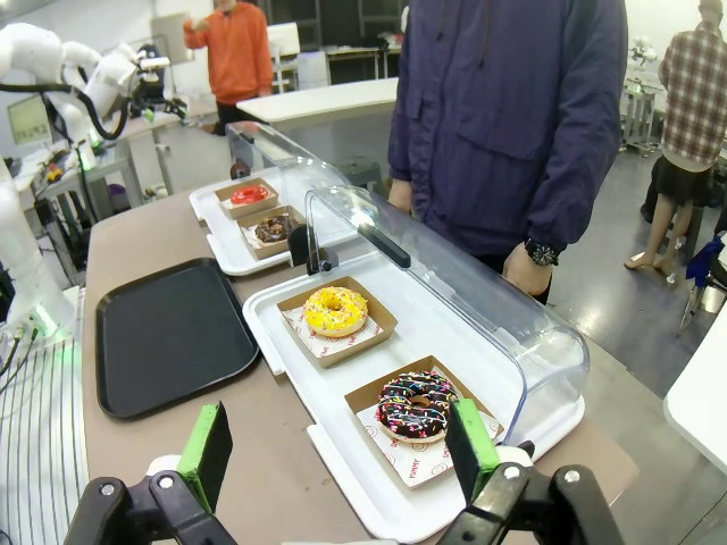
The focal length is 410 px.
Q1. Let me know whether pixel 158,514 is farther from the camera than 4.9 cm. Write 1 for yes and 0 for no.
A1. 1

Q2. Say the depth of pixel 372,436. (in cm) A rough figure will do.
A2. About 45 cm

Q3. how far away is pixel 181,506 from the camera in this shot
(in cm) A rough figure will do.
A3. About 8 cm

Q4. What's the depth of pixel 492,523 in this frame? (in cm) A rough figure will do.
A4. About 8 cm

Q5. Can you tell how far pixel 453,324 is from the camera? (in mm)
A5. About 576 mm

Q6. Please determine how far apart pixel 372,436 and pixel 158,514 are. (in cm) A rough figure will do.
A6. About 39 cm

